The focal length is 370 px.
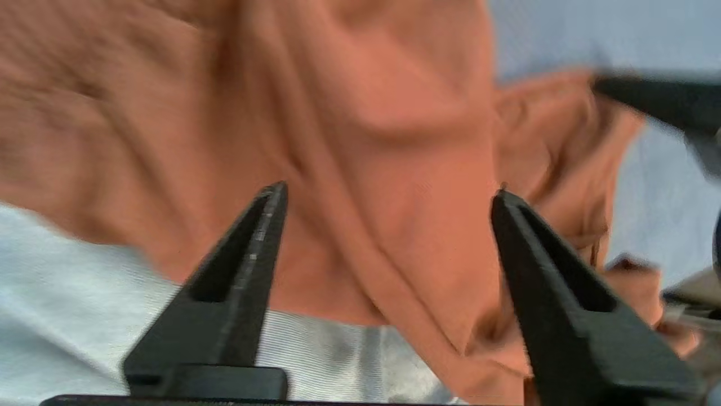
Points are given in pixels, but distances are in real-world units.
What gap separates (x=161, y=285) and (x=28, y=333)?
56mm

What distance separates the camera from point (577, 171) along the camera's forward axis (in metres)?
0.304

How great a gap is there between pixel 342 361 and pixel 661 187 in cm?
36.4

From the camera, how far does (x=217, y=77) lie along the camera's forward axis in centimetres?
19.6

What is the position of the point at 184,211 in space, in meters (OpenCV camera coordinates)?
(-0.092, 0.002, 0.188)

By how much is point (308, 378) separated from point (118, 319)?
0.115 meters

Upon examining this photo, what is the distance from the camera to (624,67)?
12.93 inches

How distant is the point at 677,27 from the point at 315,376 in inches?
17.46

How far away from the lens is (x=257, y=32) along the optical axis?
191 mm

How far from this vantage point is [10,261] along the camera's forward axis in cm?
15.8

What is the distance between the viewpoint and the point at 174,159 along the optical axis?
7.27 inches

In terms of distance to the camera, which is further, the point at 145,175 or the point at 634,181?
the point at 634,181

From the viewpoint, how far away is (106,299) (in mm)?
177

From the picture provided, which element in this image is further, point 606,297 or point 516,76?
point 516,76

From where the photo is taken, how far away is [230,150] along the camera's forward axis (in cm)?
20.5

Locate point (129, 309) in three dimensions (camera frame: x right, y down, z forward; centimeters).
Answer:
(-11.7, 5.1, 18.2)

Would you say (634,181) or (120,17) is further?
(634,181)
